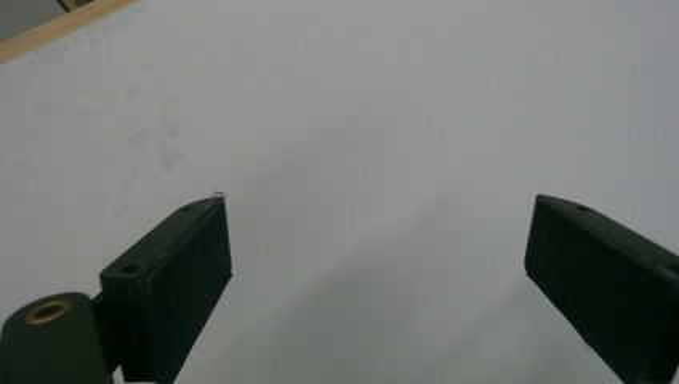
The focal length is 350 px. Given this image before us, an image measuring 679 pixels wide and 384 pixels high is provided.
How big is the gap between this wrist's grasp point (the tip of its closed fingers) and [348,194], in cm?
4.8

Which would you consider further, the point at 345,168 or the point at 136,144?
the point at 136,144

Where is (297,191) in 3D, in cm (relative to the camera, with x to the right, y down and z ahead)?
(-2.0, 0.0, 16.6)

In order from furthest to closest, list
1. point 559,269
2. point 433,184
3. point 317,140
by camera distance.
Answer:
point 317,140
point 433,184
point 559,269

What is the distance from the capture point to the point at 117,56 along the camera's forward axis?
246 mm

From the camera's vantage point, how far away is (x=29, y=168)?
0.200 metres

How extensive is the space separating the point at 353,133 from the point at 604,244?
125mm

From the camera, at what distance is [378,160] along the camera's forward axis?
168mm

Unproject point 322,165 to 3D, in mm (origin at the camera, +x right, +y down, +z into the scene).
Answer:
(-9, -13, 172)

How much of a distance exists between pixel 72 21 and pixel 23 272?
0.874 feet

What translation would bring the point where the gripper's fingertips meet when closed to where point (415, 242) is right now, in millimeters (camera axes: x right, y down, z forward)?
(22, 13, 30)

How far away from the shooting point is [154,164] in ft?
0.617

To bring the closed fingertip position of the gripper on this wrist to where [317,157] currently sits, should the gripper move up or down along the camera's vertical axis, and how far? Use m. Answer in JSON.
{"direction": "up", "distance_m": 0.025}

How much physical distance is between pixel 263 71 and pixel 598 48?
188mm

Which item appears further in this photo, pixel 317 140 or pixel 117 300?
pixel 317 140

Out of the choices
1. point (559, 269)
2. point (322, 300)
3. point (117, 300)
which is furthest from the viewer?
point (322, 300)

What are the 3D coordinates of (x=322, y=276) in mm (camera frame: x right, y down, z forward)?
(-7, 34, 142)

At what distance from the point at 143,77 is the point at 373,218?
18.6cm

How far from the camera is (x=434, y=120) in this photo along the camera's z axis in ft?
0.577

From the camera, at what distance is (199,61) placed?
229mm

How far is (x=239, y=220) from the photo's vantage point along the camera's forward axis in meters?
0.162

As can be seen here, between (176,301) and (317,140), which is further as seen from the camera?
(317,140)

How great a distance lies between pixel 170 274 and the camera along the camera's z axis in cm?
6.7

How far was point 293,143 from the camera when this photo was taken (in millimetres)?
181

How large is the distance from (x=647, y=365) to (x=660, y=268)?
0.018m

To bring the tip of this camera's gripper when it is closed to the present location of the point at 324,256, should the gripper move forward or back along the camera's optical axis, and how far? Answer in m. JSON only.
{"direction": "forward", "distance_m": 0.033}

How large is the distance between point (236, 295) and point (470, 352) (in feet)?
0.303
